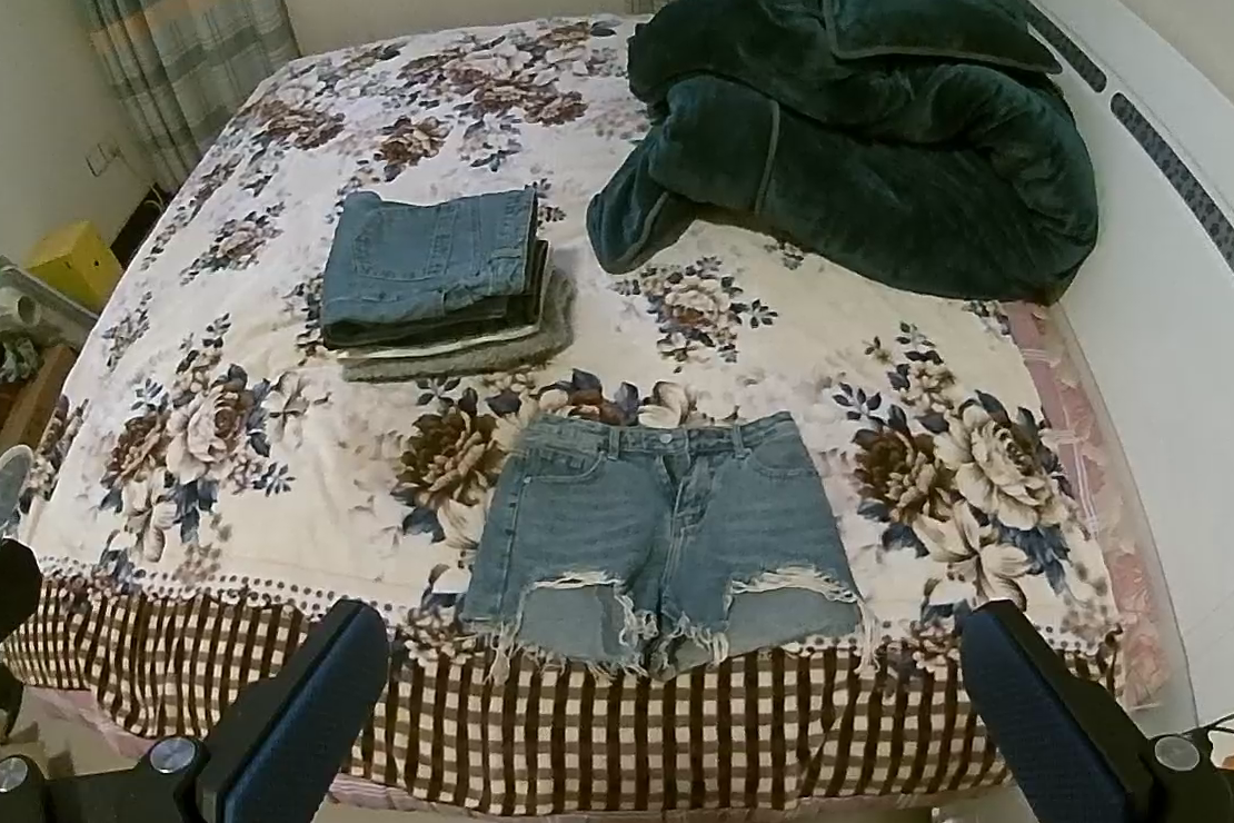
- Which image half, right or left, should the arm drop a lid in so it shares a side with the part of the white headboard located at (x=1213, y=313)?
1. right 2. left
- 1. right
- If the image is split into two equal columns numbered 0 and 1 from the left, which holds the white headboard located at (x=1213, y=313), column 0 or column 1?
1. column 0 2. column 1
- 2. column 1
